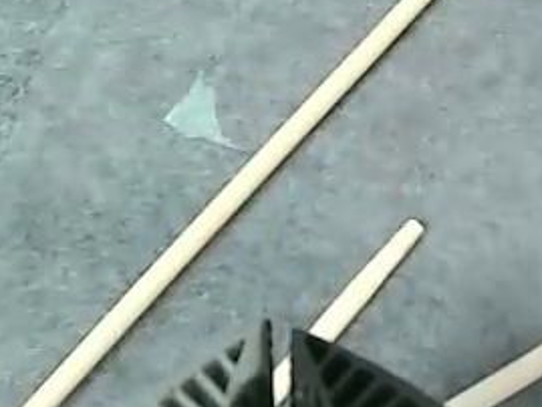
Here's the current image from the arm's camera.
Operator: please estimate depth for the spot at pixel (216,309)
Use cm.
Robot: 20
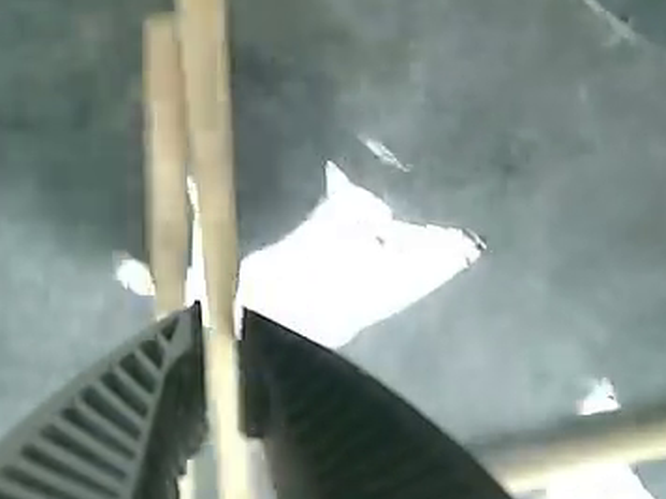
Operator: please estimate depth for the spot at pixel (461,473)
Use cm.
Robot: 9
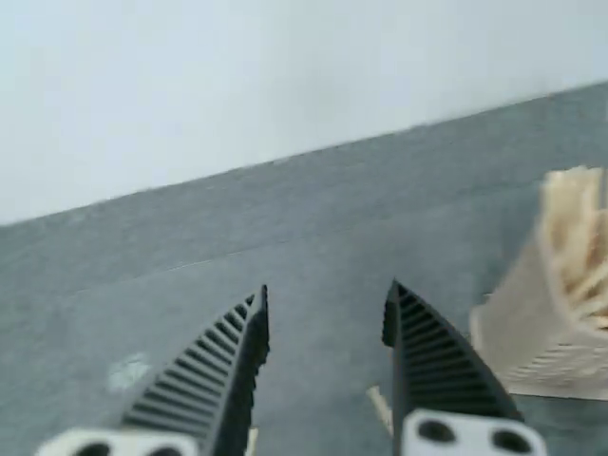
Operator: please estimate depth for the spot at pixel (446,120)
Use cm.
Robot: 50
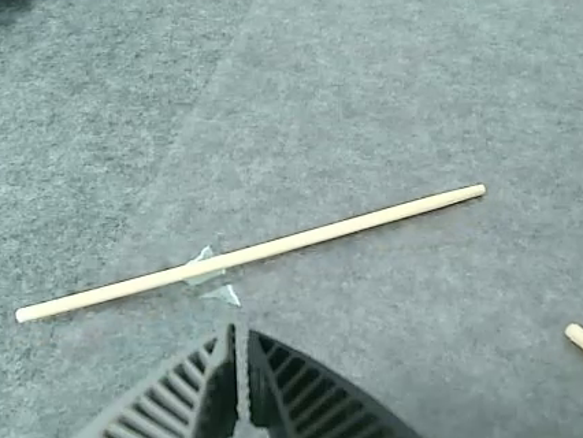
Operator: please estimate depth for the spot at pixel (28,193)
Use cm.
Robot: 28
